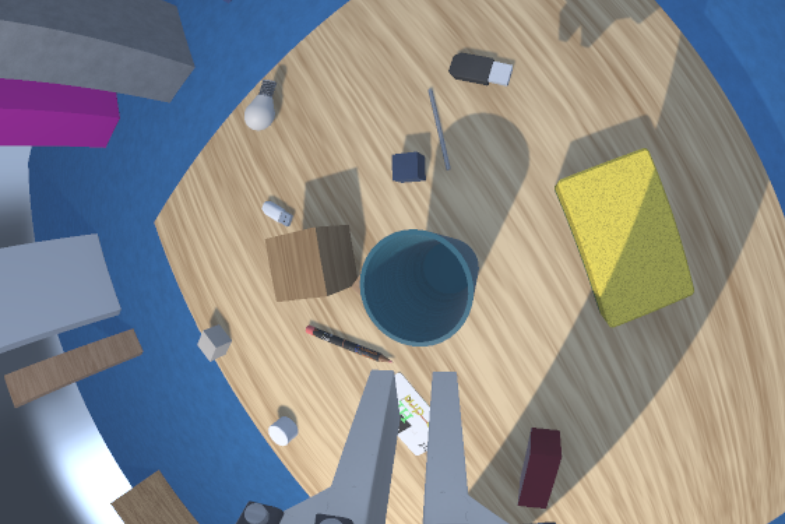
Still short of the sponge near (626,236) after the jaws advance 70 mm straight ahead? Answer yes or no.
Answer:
Yes
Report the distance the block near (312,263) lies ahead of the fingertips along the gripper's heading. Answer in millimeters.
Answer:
171 mm
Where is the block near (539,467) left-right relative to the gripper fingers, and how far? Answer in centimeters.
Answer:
Right by 8.8 cm
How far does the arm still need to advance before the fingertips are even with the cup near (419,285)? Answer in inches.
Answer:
7.1 in
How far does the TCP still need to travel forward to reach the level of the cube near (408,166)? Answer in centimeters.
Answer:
21.0 cm
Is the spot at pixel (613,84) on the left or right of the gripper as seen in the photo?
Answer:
Right
